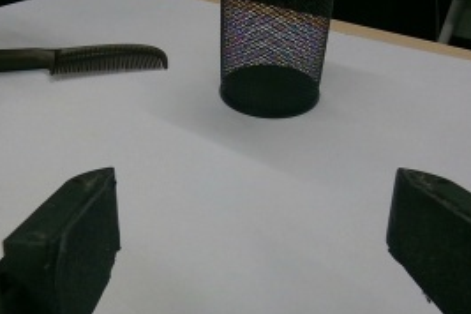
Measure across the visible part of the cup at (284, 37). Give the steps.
Actual size ≈ 7.5 cm
Edges: (221, 37), (327, 37)
Apparent size = 327 - 221 = 106 px
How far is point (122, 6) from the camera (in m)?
0.51
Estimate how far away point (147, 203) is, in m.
0.22
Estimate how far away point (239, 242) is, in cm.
20.2
